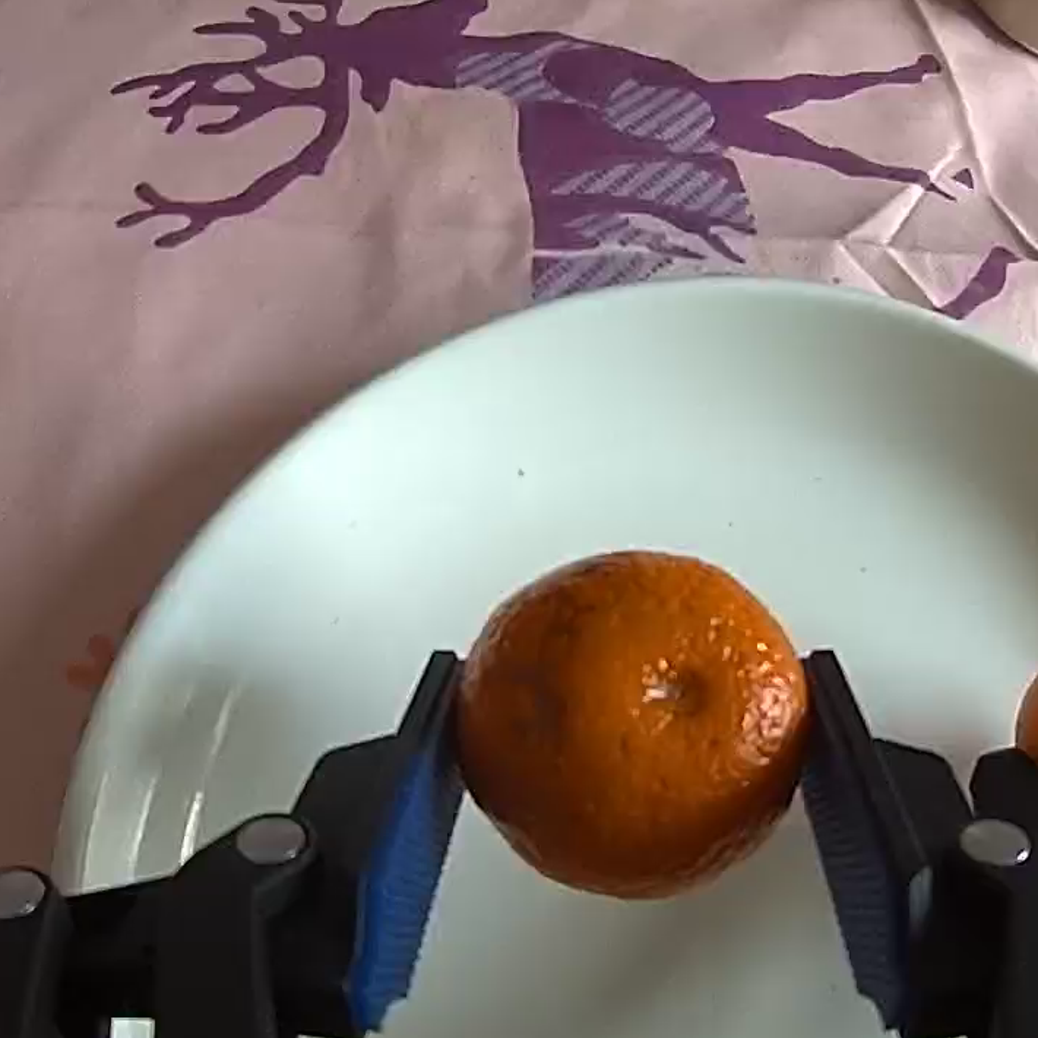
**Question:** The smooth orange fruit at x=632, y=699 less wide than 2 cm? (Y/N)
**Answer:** N

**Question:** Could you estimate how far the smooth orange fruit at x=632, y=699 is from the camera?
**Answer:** Looks like 3.9 in.

